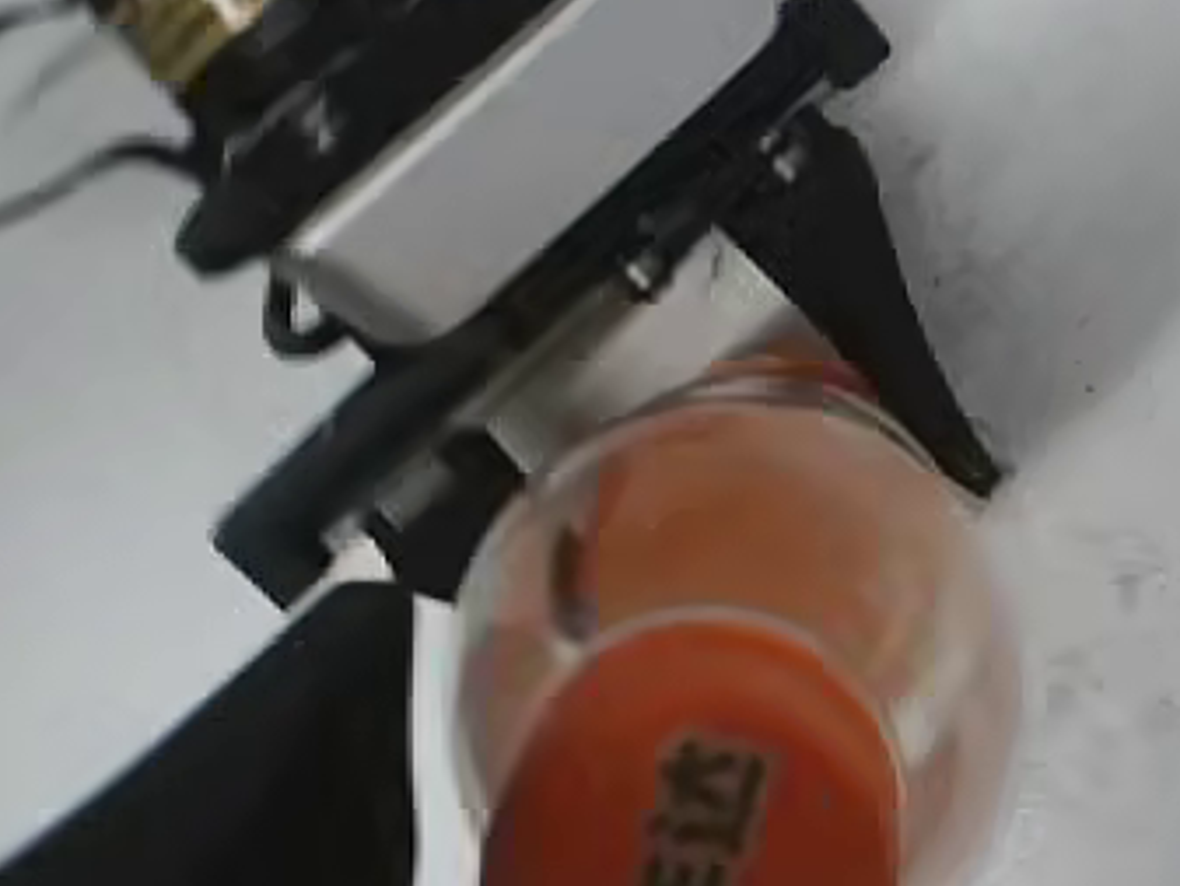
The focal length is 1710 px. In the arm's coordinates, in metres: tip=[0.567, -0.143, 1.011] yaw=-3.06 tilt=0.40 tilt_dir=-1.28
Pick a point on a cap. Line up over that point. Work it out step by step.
Cap: pixel (691, 870)
Spot straight below the gripper: (815, 713)
Error right in the picture ~ -0.008 m
Error up in the picture ~ -0.008 m
Picture right, in the arm's axes = (cos(yaw), sin(yaw)) = (cos(-3.06), sin(-3.06)) = (-0.997, -0.082)
Picture up, in the arm's axes = (-sin(yaw), cos(yaw)) = (0.082, -0.997)
Move = error right * picture right + error up * picture up = -0.008 * (-0.997, -0.082) + (-0.008) * (0.082, -0.997) = (0.007, 0.009) m
New position = tip + move = (0.567, -0.143) + (0.007, 0.009) = (0.574, -0.134) m
Length of the move = sqrt(0.007**2 + 0.009**2) = 0.011 m
Lined up already (within 0.02 m)? 0.011 < 0.02, so yes
